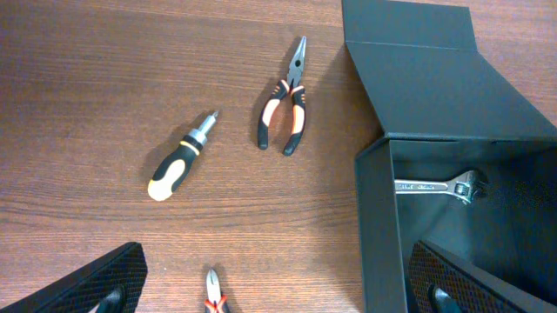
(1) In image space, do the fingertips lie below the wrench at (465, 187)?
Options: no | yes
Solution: yes
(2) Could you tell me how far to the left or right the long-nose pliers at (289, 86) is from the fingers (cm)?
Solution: 1.3 cm right
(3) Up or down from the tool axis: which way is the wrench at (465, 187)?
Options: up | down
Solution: down
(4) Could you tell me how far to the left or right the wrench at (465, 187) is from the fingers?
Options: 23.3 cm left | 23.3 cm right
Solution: 23.3 cm right
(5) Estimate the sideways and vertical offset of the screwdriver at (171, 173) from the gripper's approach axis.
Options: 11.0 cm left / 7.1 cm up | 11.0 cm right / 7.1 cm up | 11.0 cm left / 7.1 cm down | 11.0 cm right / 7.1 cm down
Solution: 11.0 cm left / 7.1 cm down
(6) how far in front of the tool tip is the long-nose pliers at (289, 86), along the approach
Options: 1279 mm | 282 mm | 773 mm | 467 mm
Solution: 282 mm
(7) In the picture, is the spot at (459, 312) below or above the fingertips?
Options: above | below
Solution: below
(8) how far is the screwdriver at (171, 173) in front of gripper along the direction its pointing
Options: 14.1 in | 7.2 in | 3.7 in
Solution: 7.2 in
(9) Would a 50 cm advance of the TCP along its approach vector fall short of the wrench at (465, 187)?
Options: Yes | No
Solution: No
